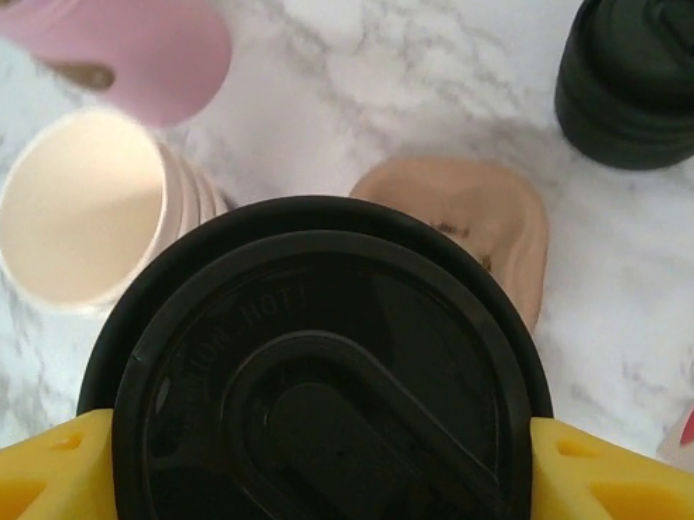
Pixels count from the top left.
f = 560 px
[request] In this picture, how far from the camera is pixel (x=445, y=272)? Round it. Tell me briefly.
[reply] I'd estimate 0.10 meters.
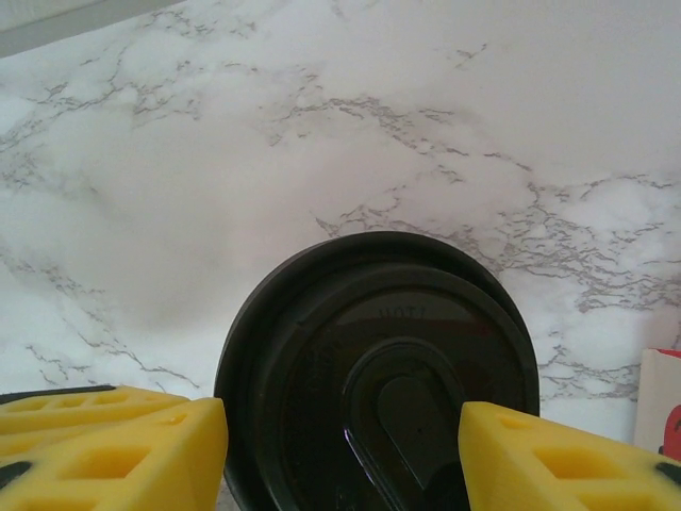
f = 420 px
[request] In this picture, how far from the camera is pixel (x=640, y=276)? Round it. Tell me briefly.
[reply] I'd estimate 0.16 meters.
